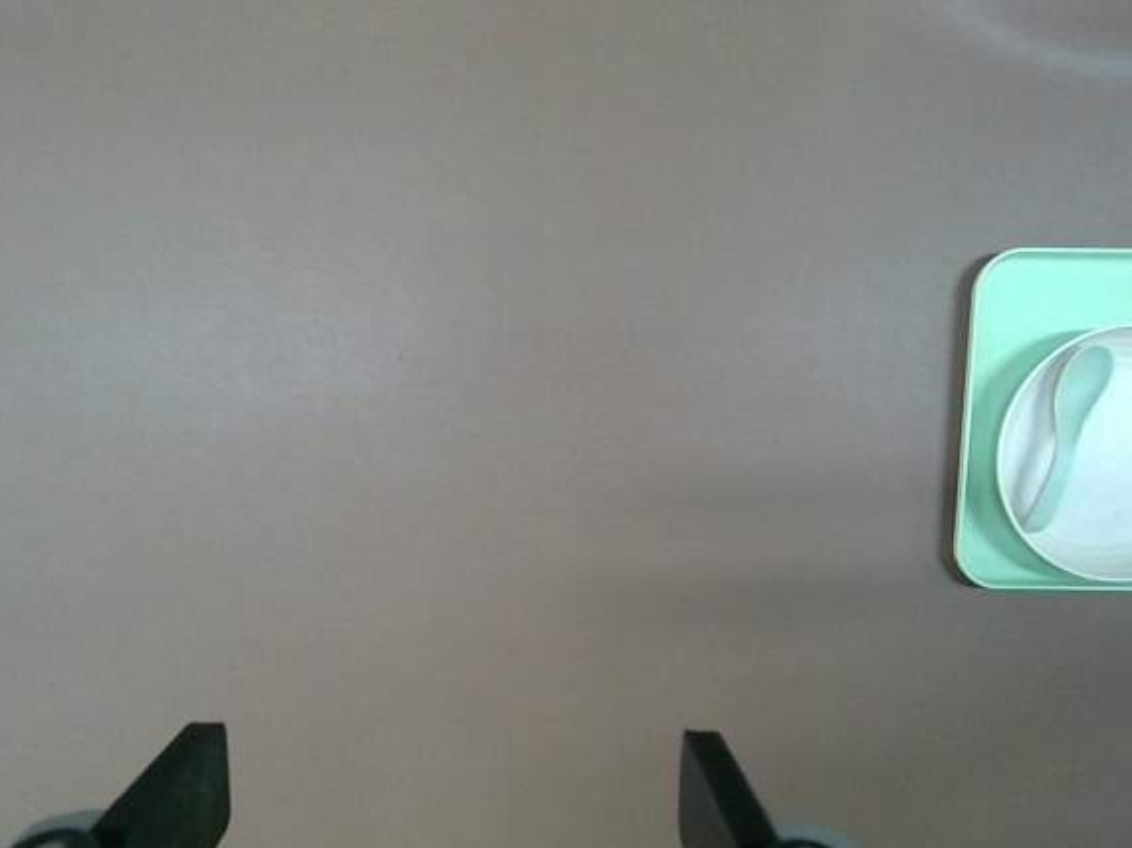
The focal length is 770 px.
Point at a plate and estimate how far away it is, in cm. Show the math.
Pixel: (1097, 456)
Edges: (1064, 343), (1064, 571)
Size in the image = 571 - 343 = 228 px
Actual size: about 17.8 cm
Distance = focal length * actual size / size in the image = 770 * 17.8 / 228 = 60.1 cm
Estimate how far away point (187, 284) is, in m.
0.60
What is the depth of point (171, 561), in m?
0.62
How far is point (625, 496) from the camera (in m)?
0.61
